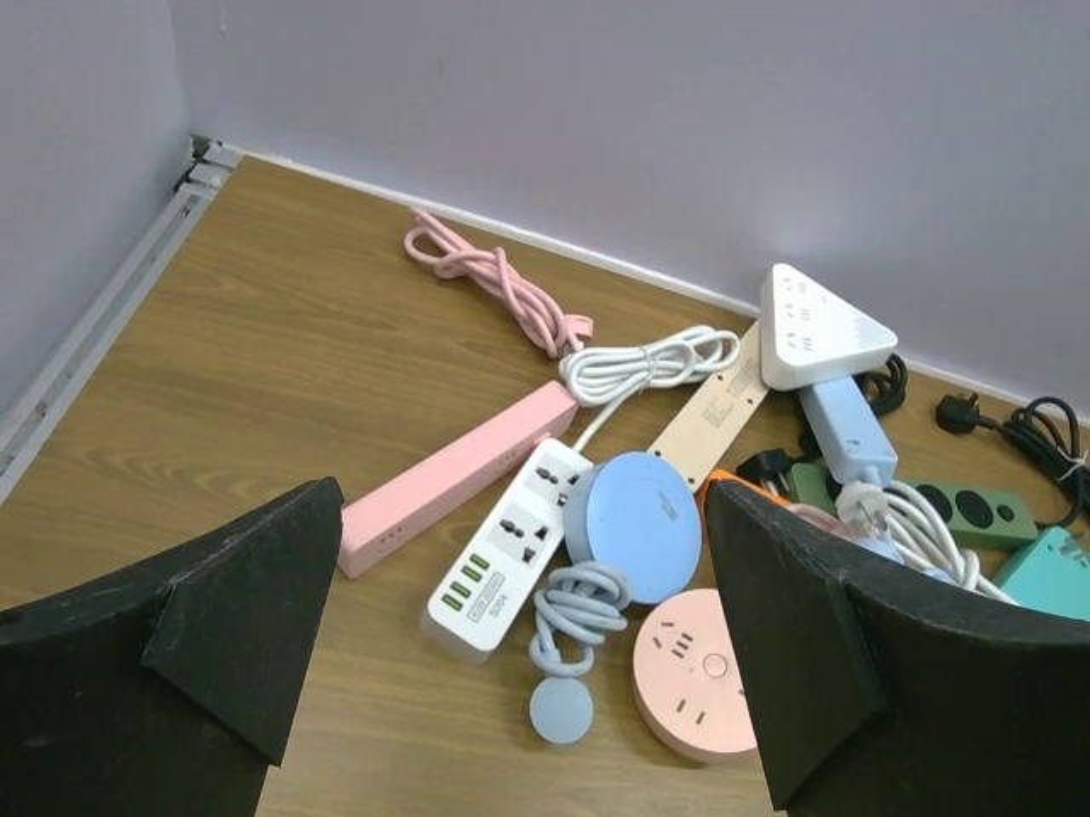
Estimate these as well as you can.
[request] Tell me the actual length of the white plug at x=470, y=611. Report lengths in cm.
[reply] Approximately 15.8 centimetres
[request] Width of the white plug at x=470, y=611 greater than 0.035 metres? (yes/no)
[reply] Yes
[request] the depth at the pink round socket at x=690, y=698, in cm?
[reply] Approximately 39.7 centimetres
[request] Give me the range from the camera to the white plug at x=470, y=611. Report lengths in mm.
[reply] Approximately 395 millimetres
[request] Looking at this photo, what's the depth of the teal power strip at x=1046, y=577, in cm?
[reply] Approximately 55.3 centimetres
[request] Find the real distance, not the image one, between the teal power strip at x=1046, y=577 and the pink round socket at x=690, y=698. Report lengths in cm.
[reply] Approximately 36.9 centimetres
